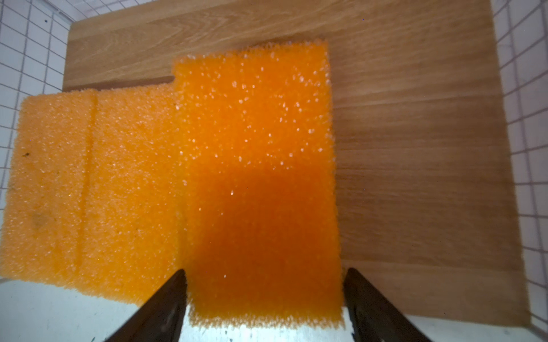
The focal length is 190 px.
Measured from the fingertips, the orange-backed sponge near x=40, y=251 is 140 mm away.
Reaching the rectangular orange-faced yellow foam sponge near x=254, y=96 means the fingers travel 3 mm to the left, 76 mm up and 30 mm forward.
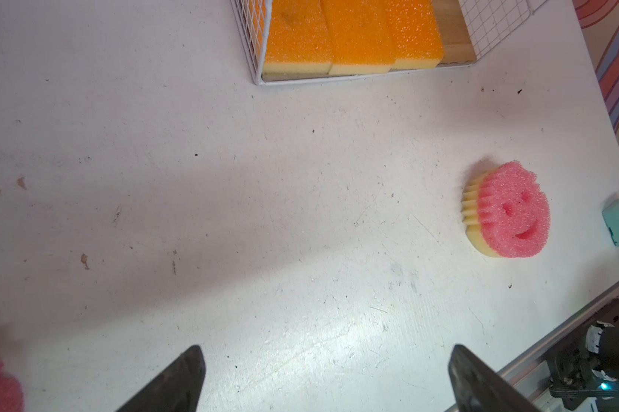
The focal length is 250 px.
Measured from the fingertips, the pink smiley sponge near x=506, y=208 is 292 mm away.
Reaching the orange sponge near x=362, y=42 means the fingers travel 39 mm to the right, 123 mm up and 230 mm forward.
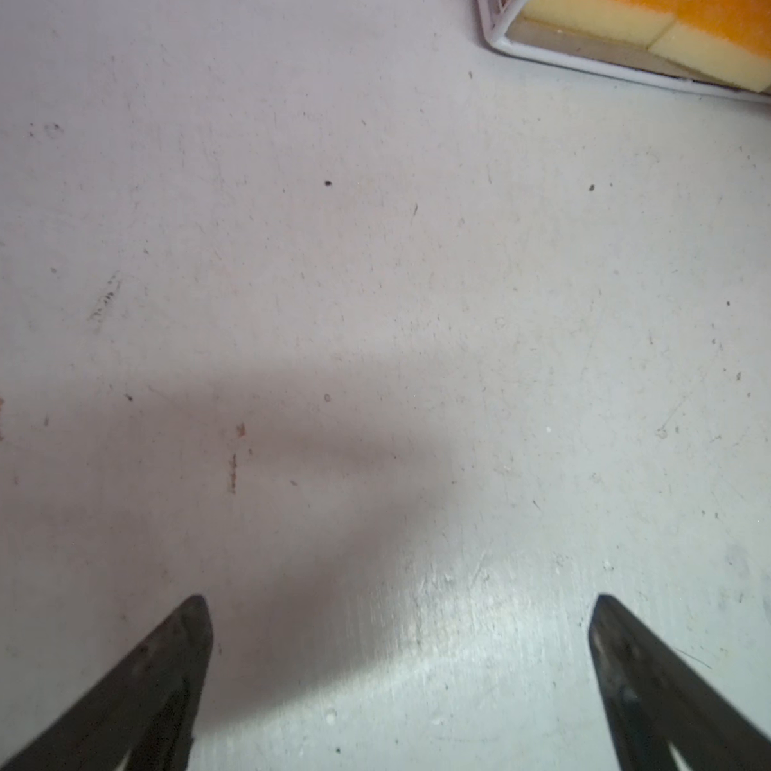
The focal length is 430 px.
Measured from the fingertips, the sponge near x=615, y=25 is 202 mm away.
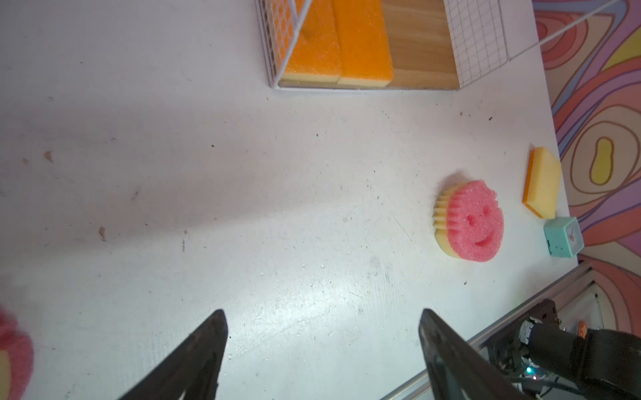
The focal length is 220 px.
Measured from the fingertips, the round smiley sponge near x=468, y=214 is 284 mm away.
